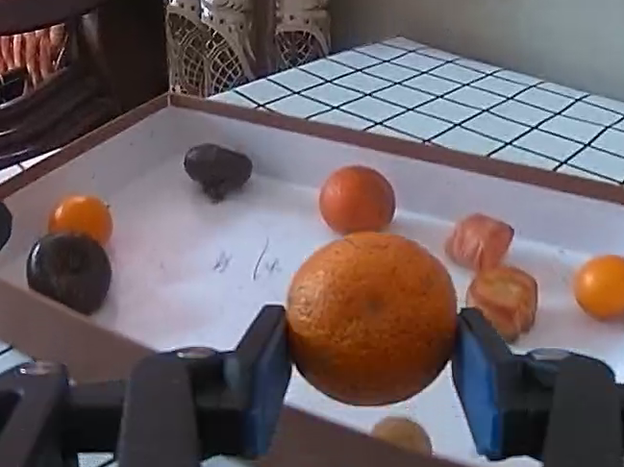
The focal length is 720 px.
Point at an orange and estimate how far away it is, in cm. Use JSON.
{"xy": [371, 301], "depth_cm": 12.9}
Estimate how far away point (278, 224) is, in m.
0.420
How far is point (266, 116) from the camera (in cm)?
46.0
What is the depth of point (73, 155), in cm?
41.5
